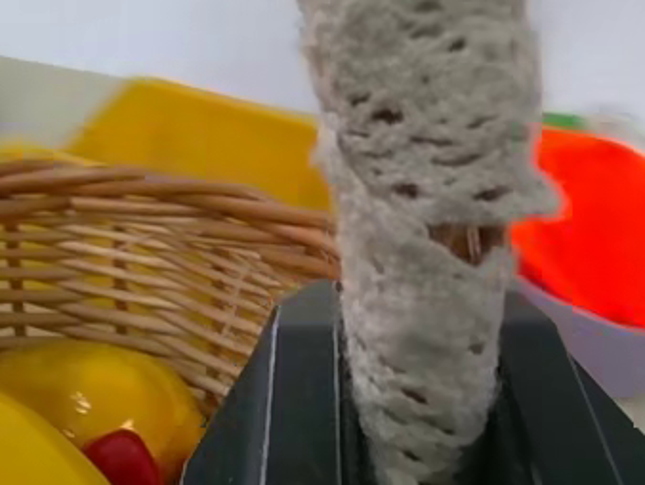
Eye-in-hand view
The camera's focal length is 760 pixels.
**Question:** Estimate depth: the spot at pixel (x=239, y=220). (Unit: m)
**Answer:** 0.212 metres

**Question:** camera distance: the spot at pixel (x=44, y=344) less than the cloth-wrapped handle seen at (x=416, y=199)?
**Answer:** nope

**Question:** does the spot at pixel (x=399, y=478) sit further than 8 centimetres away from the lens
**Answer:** nope

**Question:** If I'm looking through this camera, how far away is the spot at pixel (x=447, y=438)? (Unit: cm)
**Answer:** 6.1 centimetres

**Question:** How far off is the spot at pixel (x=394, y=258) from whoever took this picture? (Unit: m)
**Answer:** 0.059 metres

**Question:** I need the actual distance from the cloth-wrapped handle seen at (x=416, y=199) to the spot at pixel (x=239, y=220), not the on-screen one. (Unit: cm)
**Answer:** 15.6 centimetres

